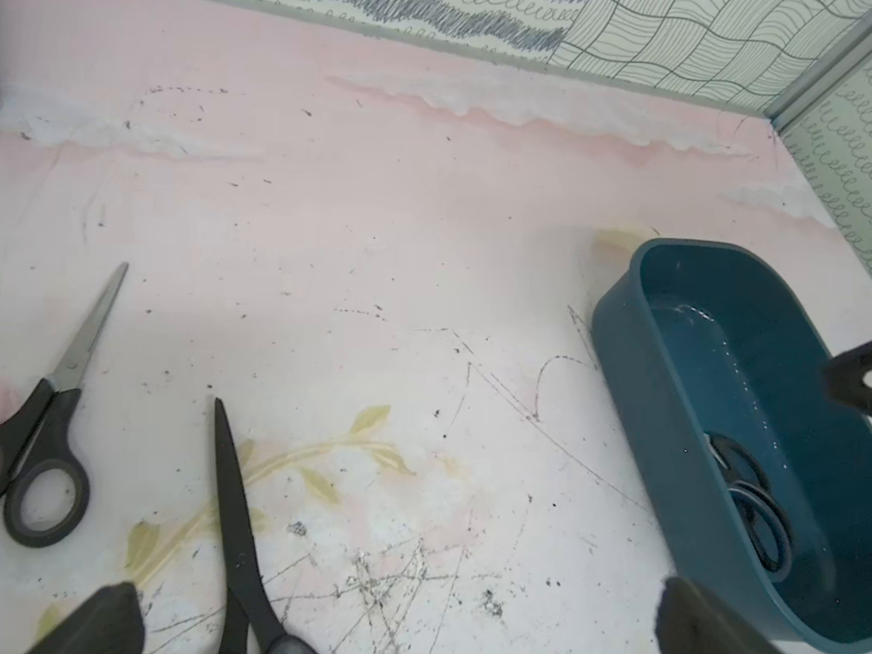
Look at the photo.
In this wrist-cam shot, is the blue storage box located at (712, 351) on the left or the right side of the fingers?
Right
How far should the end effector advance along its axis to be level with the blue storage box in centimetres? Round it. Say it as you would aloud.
Thirty-two centimetres
